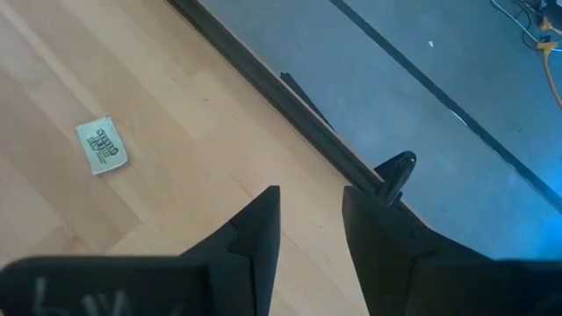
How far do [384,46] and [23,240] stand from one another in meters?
1.773

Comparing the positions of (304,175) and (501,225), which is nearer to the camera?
(304,175)

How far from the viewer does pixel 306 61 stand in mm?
1467

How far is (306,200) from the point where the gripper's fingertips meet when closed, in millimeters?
212

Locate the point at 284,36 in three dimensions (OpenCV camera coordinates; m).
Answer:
(0.022, -0.639, 1.485)

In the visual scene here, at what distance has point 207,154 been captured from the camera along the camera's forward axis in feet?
1.014

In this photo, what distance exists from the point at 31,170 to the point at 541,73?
263.7cm

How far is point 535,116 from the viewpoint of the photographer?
1.751 metres

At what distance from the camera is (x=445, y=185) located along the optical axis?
1.421 metres

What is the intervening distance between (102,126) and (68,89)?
0.186 ft

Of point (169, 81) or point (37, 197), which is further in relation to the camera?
point (169, 81)

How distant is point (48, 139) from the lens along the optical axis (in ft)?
0.905

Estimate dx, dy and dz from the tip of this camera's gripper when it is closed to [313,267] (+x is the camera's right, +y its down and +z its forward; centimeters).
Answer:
(2.3, 9.5, 18.7)

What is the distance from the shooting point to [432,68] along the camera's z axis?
167.1 centimetres

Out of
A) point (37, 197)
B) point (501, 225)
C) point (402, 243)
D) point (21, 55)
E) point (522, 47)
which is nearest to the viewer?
point (402, 243)

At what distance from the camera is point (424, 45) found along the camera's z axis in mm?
1719

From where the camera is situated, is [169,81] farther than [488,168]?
No

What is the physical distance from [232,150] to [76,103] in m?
0.168

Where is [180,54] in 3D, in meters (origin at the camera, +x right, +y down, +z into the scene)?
(-0.121, -0.125, 0.341)

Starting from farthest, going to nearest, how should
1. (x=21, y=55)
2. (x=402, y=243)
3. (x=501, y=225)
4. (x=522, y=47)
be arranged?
(x=522, y=47) → (x=501, y=225) → (x=21, y=55) → (x=402, y=243)

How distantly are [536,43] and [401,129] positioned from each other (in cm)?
143.6

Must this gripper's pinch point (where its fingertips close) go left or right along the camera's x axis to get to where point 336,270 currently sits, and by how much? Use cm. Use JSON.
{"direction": "right", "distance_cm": 4.9}

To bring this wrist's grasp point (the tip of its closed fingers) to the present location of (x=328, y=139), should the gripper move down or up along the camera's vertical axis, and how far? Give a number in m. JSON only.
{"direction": "up", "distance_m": 0.041}

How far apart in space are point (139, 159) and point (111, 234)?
77 mm

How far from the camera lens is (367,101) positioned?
1.476m

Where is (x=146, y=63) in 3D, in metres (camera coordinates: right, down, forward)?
(-0.156, -0.110, 0.327)

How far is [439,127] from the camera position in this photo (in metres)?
1.538
